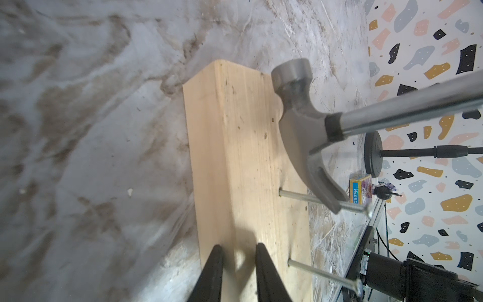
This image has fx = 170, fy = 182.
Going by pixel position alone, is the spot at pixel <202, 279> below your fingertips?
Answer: yes
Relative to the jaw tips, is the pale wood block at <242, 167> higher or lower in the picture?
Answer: higher
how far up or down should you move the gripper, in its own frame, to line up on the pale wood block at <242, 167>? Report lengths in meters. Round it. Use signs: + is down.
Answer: -0.04
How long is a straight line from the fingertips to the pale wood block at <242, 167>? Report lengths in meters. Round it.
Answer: 0.05
